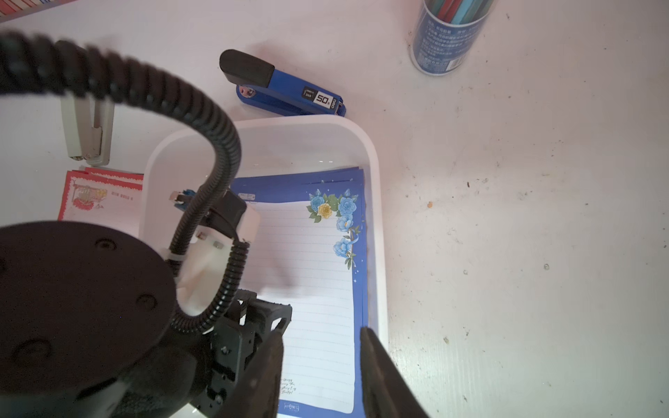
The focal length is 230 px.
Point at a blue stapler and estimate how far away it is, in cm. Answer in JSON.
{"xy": [289, 95], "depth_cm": 27.3}
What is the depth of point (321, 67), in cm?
31.5
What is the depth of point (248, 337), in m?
0.17
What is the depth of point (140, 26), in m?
0.38
